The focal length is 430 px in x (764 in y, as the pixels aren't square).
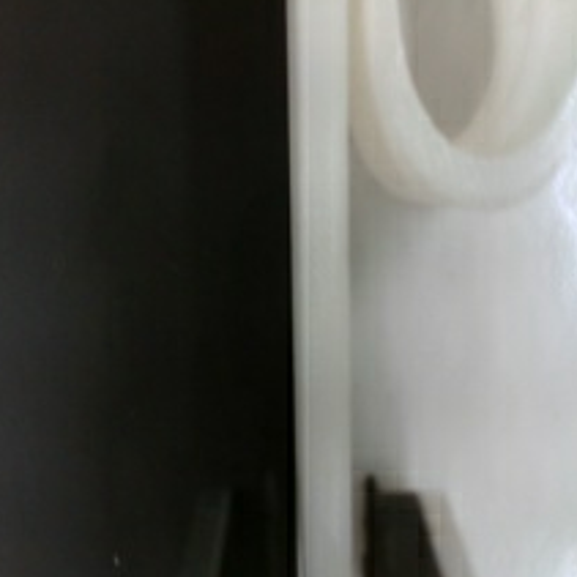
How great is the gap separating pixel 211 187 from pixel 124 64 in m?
0.021

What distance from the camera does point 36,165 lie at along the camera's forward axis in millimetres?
86

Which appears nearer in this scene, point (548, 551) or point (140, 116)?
point (140, 116)

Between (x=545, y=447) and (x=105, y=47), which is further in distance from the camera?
(x=545, y=447)

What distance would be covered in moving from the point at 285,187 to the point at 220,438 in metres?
0.033

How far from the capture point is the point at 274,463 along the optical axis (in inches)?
4.04

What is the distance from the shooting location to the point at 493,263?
0.102 meters

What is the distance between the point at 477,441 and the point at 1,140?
0.363 feet

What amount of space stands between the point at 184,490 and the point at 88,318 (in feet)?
0.091

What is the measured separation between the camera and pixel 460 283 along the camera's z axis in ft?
0.336

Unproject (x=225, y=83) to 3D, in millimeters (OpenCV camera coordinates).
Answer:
(-12, -23, 85)

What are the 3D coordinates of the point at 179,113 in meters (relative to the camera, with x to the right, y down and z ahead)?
(-0.022, -0.019, 0.085)

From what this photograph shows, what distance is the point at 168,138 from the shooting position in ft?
0.281

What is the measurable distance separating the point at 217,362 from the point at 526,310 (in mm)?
73

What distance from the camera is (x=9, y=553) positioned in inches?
3.59

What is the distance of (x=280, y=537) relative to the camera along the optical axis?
0.104 m

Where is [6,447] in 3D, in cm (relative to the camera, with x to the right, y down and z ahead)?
(-5.8, 1.8, 9.0)

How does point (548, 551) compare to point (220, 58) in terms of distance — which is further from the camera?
point (548, 551)

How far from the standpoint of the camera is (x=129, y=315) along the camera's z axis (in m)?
0.088

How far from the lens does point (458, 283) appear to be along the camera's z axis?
10.2cm
